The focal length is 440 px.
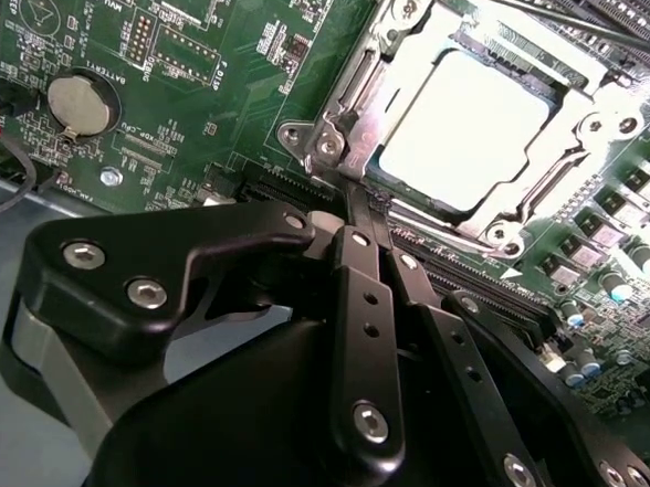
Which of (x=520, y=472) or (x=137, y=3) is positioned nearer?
(x=520, y=472)

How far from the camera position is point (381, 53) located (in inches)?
5.03

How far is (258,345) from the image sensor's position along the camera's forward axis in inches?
3.08

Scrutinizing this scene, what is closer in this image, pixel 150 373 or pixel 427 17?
pixel 150 373

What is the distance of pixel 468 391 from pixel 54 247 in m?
0.074

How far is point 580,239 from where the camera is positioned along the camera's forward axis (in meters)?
0.162

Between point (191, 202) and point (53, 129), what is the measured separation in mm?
53

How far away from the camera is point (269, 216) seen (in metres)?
0.106

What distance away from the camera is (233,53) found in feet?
0.441

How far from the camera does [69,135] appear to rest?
14.4 cm

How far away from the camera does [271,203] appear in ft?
0.365

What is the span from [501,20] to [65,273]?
127 mm

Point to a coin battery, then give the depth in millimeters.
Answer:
(80, 103), 140 millimeters

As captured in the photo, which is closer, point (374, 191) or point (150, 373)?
point (150, 373)

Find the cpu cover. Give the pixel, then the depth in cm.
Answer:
[570,150], 14.3 cm

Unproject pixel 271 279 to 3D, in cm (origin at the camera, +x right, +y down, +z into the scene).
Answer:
(-1.3, 0.9, 10.8)

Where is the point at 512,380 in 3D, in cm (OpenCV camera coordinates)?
(4.2, 3.1, 9.8)

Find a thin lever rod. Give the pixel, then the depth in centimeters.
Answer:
[547, 16], 12.0 centimeters

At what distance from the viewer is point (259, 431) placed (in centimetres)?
6.4

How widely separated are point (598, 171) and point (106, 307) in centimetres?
15.7
